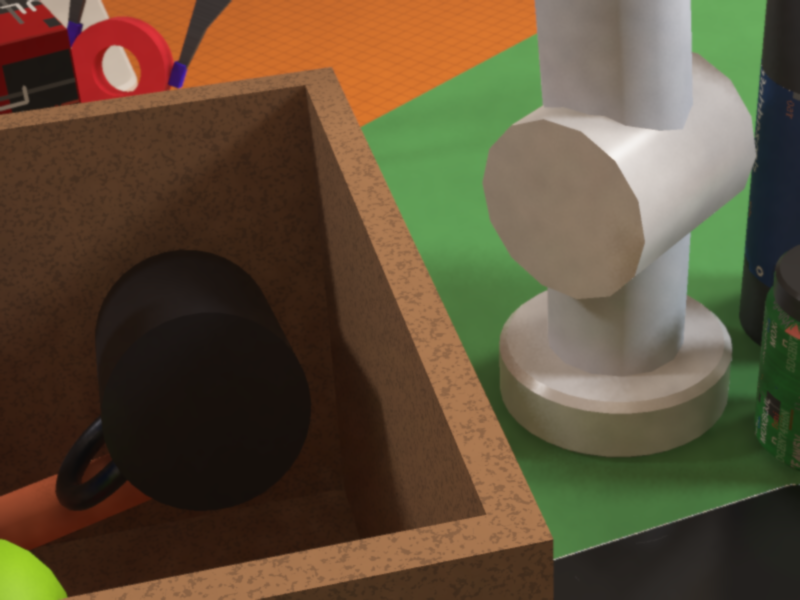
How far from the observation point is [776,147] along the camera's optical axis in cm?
75.0

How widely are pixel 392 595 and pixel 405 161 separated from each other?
66.0 centimetres

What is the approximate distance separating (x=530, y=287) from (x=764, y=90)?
19.3 cm

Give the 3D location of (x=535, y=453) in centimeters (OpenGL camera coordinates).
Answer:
(6.8, -7.7, -74.9)

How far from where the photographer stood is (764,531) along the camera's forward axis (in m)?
0.682

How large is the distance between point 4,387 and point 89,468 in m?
0.065

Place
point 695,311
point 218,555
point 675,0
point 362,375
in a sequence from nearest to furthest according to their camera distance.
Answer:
point 362,375
point 675,0
point 218,555
point 695,311

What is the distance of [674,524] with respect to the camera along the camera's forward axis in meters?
0.689

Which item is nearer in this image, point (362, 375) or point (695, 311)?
point (362, 375)

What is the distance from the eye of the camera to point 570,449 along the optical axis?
2.440 ft

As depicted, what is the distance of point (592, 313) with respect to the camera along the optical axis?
2.376ft

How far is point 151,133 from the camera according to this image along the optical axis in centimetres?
60.6

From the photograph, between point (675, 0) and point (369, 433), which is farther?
point (675, 0)

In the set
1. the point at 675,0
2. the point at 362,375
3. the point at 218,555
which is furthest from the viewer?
the point at 218,555

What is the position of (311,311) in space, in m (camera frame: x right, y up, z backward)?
(-0.040, -0.005, -0.670)

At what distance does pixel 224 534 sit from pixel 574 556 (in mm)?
166

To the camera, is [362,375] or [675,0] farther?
[675,0]

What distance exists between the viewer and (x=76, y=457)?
1.998 feet

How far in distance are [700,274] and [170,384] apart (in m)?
0.432

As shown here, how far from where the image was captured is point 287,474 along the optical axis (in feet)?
2.354

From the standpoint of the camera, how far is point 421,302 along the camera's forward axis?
472mm

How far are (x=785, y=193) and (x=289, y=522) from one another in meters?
0.299

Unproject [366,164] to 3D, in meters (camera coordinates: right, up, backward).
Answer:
(-0.012, 0.050, -0.550)
